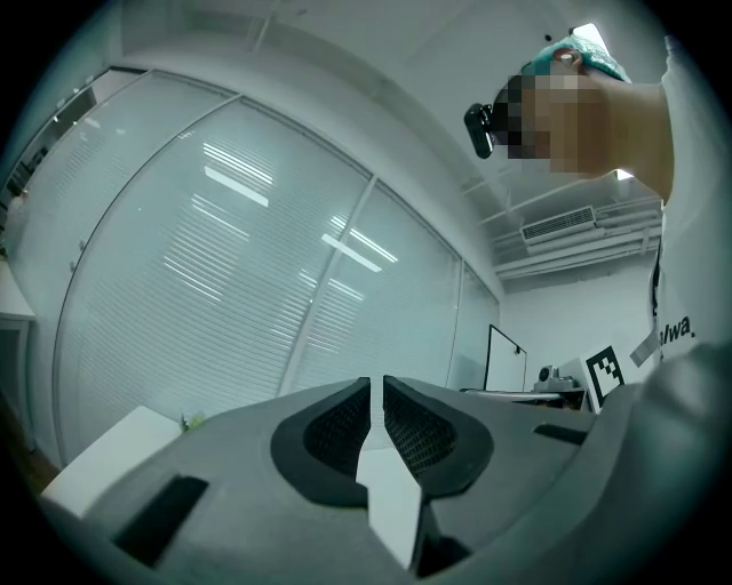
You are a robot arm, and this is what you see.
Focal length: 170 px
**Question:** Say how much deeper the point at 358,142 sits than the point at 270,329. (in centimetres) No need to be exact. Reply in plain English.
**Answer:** Roughly 39 centimeters.

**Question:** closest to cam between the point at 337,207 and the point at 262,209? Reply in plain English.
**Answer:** Should be the point at 262,209.

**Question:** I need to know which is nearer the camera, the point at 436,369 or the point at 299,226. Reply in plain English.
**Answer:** The point at 299,226 is in front.

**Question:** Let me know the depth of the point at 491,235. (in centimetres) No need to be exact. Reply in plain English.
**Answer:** Somewhere near 212 centimeters.

